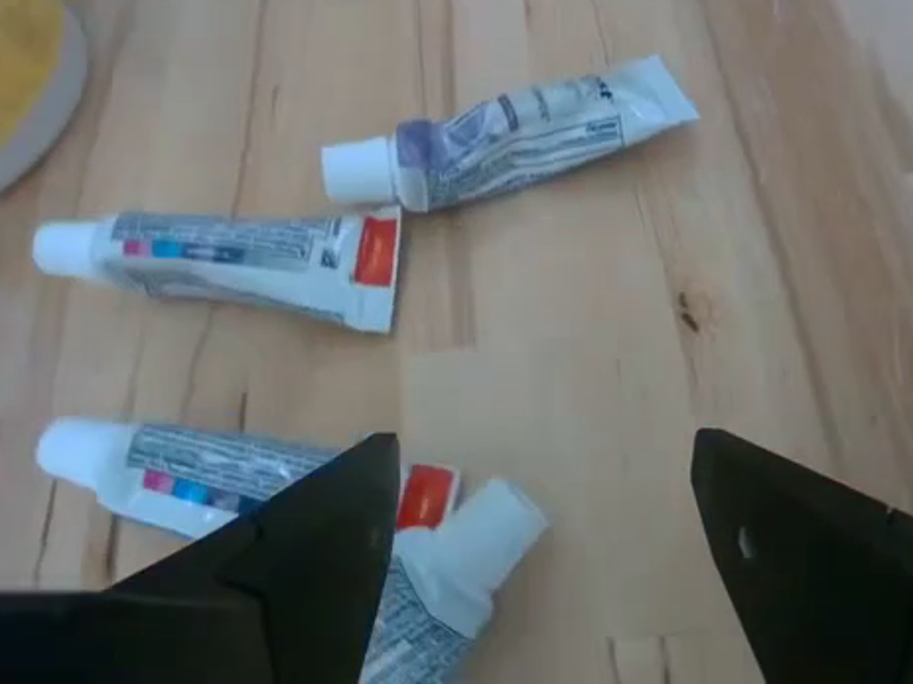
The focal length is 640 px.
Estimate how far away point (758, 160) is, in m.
0.168
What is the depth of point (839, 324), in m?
0.147
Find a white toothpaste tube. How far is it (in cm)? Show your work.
Pixel: (314, 267)
Edges: (40, 269), (395, 269)
Size in the image = 395 - 40 = 355 px
Physical size: about 9.9 cm
Depth = focal length * physical size / size in the image = 640 * 9.9 / 355 = 17.8 cm
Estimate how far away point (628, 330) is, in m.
0.157
